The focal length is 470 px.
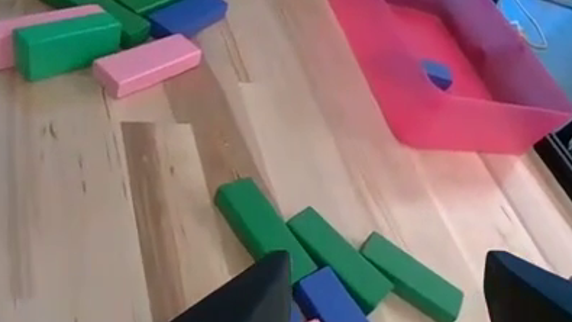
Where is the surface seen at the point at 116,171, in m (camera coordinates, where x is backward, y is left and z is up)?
(-0.291, 0.096, -0.007)

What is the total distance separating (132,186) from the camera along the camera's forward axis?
11.32 inches

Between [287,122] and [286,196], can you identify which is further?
[287,122]

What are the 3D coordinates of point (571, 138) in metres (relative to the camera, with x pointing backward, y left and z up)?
(-2.143, -1.396, 0.115)

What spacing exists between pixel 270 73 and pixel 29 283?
239 mm

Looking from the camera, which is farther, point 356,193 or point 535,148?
point 535,148

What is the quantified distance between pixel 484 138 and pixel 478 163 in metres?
0.025

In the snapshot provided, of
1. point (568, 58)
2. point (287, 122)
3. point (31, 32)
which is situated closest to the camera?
point (31, 32)

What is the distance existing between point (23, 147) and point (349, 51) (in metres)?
0.299

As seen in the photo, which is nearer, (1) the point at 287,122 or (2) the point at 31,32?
(2) the point at 31,32

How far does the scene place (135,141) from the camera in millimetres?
311

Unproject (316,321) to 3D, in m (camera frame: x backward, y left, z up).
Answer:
(-0.248, -0.017, -0.085)

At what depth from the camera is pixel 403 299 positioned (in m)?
0.294

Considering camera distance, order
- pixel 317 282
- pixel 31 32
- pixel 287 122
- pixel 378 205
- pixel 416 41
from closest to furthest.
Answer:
1. pixel 317 282
2. pixel 31 32
3. pixel 378 205
4. pixel 287 122
5. pixel 416 41

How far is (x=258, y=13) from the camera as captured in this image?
1.510 ft

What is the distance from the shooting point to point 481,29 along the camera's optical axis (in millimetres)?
542

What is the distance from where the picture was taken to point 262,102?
377mm

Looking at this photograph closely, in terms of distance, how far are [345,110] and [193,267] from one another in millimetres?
202

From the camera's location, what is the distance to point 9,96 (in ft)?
0.993

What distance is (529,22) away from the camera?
3144 mm

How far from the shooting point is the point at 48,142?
0.289m

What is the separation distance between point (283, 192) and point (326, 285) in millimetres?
79

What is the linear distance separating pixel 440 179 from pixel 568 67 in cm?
307.7
